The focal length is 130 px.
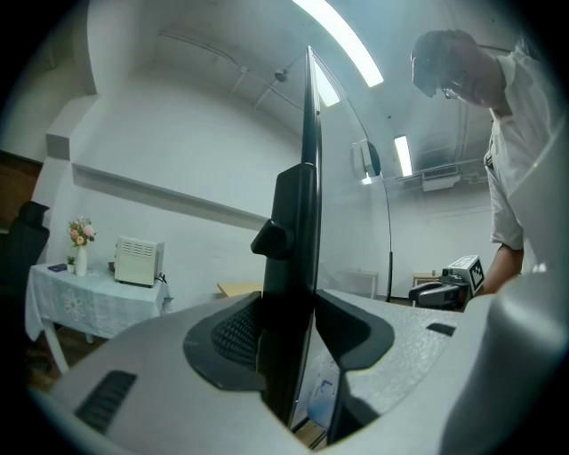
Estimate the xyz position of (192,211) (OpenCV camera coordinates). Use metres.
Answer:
(-0.924, -0.134, 1.166)

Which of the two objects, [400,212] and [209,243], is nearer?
[209,243]

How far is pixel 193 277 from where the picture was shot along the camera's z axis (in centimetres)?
111.7

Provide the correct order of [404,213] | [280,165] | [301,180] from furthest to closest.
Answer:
[404,213] → [280,165] → [301,180]

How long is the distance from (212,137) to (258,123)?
772 mm

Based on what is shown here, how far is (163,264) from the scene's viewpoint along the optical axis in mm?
944

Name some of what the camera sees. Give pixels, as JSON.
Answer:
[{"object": "cloth-covered table", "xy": [89, 298]}]

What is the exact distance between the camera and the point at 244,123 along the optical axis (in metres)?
1.529

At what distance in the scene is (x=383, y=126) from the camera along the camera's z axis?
73.83 inches

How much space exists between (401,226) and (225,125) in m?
4.634

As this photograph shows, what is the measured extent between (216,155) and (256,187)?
23.53 inches

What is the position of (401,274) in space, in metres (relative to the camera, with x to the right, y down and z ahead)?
(3.146, 1.337, 2.909)

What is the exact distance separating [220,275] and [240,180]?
1.090 m

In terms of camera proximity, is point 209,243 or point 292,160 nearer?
point 209,243

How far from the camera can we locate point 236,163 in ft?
4.788

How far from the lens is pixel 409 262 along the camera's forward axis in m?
2.823

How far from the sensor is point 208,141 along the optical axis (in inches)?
48.65

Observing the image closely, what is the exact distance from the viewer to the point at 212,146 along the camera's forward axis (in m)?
1.271
